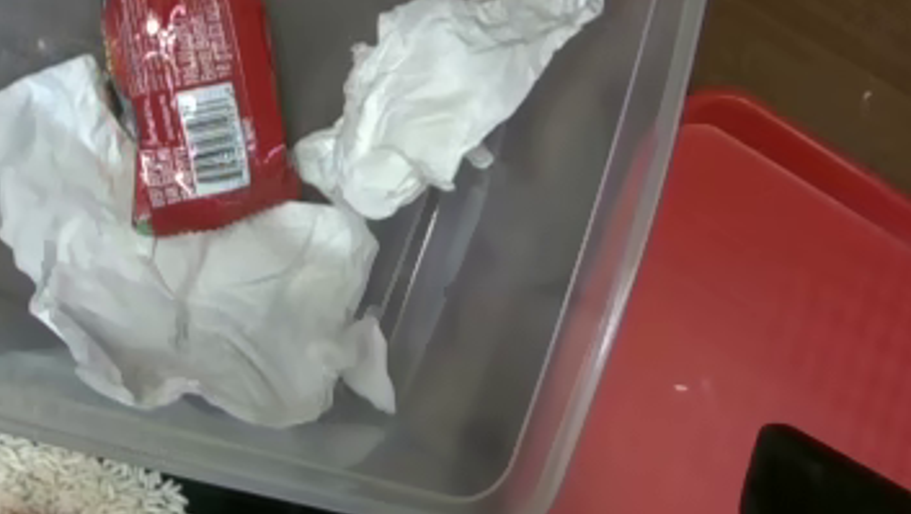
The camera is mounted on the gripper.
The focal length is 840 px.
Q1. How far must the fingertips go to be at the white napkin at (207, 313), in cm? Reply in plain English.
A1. The gap between the jaw tips and the white napkin at (207, 313) is about 17.1 centimeters.

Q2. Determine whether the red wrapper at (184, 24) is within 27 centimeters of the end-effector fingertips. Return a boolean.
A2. true

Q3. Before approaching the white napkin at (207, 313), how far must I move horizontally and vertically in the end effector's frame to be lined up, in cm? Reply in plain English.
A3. Aligning the claw with the white napkin at (207, 313) in the gripper's frame takes 4.2 centimeters left and 8.3 centimeters down.

